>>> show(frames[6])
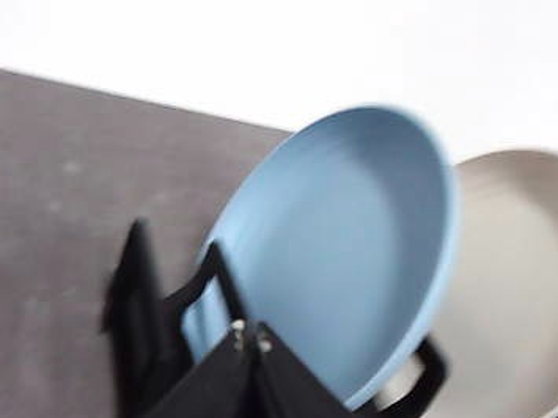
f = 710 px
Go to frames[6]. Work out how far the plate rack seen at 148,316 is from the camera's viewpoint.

36.2 cm

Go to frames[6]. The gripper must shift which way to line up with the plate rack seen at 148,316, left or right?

left

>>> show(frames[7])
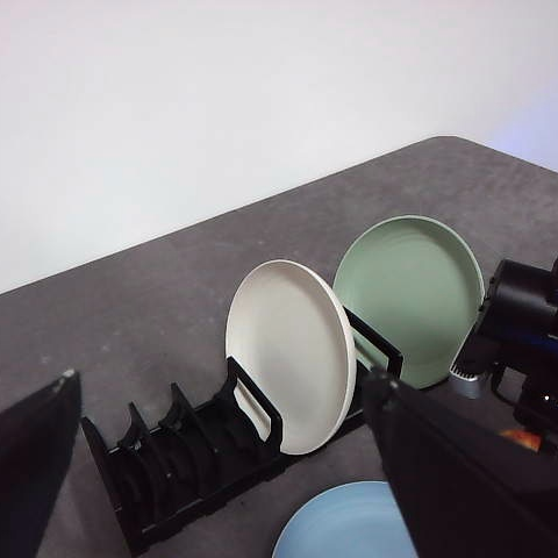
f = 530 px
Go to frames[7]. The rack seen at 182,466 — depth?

54.8 cm

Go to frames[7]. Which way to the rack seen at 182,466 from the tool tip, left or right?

left

